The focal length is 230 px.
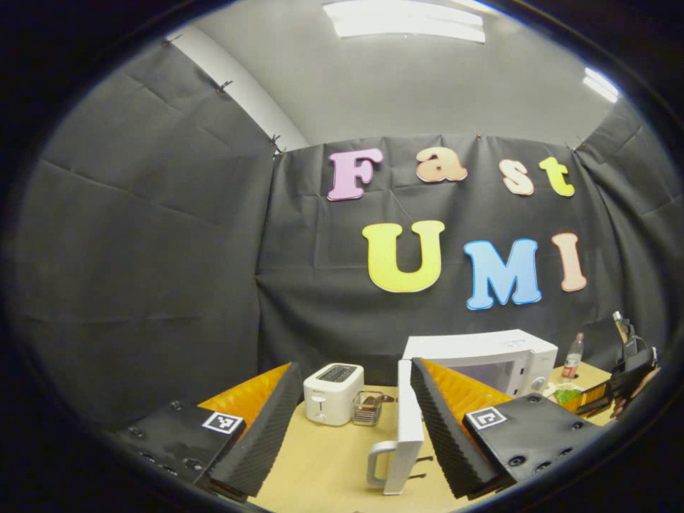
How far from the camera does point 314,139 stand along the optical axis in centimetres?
284.7

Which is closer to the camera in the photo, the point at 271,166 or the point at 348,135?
the point at 271,166

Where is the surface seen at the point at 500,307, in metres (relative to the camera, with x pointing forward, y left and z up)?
(0.767, -0.663, -0.241)

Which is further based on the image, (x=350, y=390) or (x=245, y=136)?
(x=245, y=136)

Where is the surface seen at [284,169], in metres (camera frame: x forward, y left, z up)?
(1.269, 0.353, 0.598)

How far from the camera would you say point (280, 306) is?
39.45 inches

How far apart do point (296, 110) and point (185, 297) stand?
2.82 metres

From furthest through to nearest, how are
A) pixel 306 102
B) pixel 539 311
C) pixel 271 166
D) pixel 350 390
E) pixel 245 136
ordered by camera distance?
pixel 306 102
pixel 271 166
pixel 245 136
pixel 539 311
pixel 350 390

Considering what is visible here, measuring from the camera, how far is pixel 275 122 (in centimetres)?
215.1

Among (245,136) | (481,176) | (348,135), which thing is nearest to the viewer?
(481,176)

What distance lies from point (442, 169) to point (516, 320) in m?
0.90

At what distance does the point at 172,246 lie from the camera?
65.7 cm

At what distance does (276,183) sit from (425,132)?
7.227 feet

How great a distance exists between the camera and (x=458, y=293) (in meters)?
0.83

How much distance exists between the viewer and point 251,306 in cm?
98.1

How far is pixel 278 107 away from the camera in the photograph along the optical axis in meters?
2.22

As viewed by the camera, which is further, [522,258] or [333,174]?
[333,174]

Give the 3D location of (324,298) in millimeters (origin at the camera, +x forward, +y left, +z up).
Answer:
(961, 76, -207)

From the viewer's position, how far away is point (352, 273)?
3.168 feet

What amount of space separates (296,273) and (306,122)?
2.62m

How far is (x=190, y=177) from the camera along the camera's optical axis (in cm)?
73.8

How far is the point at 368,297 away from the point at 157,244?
84.8 cm

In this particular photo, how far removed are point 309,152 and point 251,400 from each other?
4.845 feet
